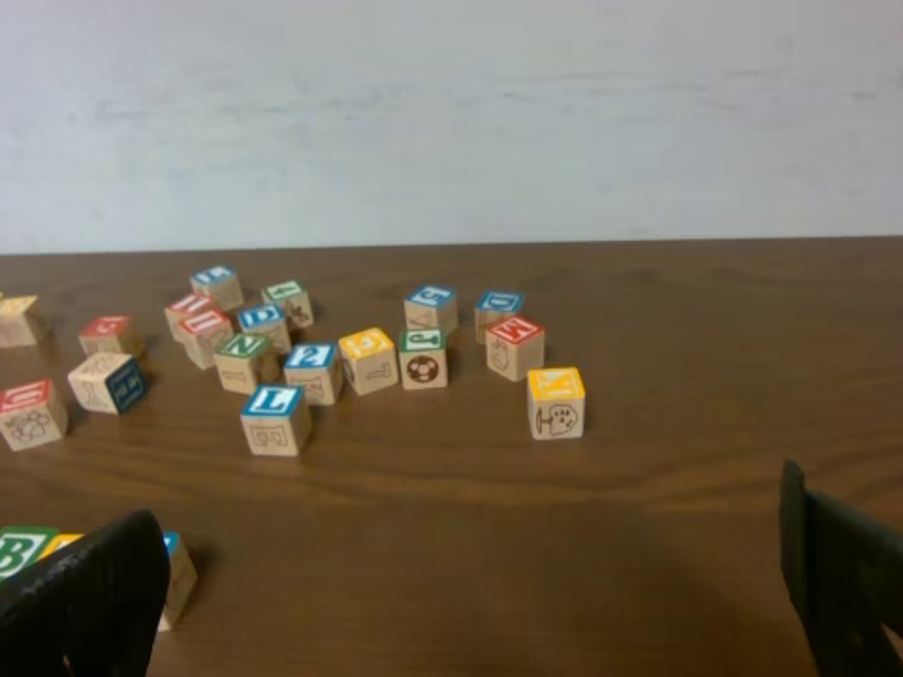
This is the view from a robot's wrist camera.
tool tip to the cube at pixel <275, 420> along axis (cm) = 22
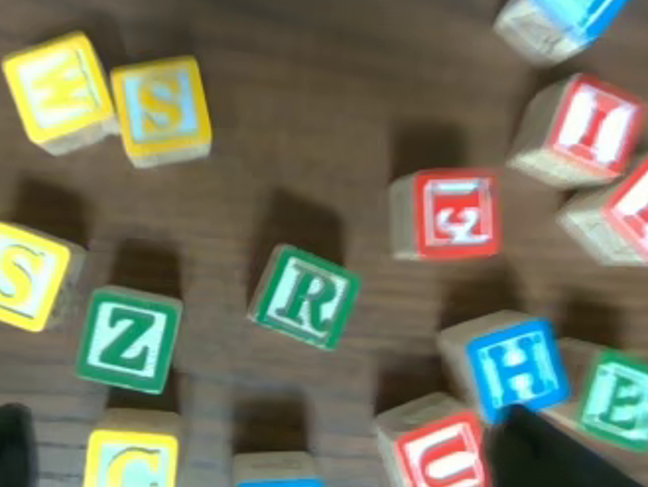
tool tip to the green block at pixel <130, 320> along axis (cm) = 11
